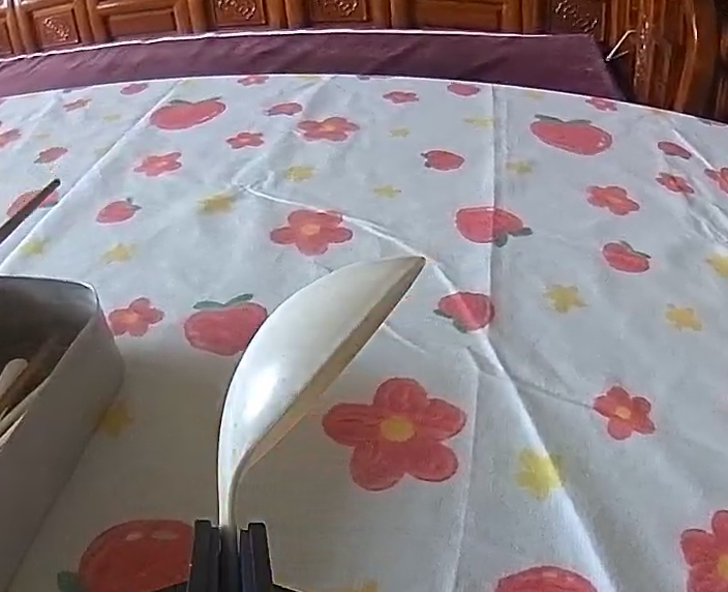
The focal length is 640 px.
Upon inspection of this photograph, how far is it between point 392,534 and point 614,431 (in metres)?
0.13

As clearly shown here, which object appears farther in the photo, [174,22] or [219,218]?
[174,22]

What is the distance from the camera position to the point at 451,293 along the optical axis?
15.39 inches

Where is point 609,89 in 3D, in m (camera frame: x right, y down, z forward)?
(0.406, -0.337, 0.942)

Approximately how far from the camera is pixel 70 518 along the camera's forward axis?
0.27 m

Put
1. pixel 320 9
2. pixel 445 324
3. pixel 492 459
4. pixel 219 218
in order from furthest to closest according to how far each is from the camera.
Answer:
pixel 320 9
pixel 219 218
pixel 445 324
pixel 492 459

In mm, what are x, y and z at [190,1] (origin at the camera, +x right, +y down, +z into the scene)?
(-351, -672, 1287)

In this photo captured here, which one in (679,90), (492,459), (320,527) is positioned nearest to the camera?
(320,527)

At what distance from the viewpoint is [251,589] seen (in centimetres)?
9.4

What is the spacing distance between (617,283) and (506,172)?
15.1 cm

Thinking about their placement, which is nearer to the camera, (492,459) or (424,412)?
(492,459)

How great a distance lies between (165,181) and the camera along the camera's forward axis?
515 millimetres

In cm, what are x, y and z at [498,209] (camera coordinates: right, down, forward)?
(10.1, -6.5, 46.5)

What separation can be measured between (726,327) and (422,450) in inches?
9.03

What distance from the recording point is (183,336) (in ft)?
1.19

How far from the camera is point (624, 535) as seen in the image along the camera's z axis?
260 mm

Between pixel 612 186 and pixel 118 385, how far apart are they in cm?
40.7

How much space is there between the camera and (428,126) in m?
0.58

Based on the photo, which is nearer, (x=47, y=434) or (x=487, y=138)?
(x=47, y=434)

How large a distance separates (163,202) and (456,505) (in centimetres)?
33.9

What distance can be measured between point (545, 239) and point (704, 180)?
214 millimetres

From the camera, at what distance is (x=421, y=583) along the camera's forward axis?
24.5 cm

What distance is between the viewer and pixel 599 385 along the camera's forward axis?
13.03 inches
